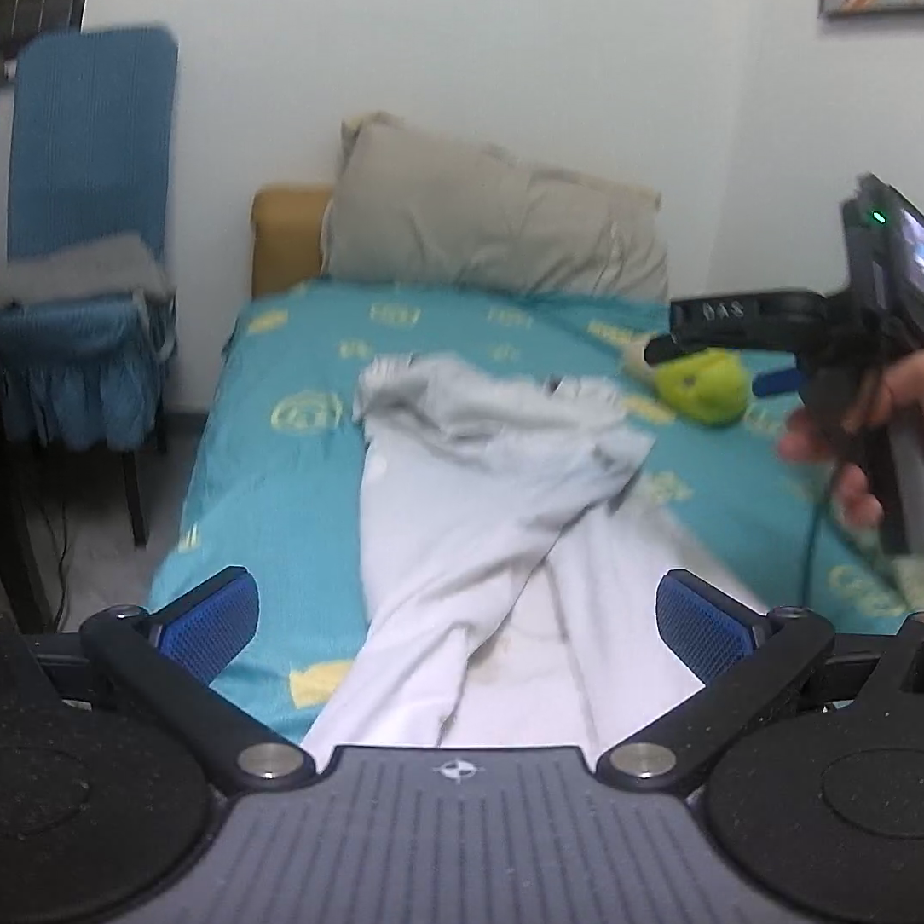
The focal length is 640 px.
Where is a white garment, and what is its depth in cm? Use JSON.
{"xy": [516, 557], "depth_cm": 39.1}
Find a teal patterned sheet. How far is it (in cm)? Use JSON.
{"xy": [270, 504], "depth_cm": 46.6}
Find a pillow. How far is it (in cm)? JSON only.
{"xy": [421, 207], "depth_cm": 113.0}
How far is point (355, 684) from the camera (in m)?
0.28
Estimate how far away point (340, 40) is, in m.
1.14
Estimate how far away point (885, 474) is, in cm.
26.0
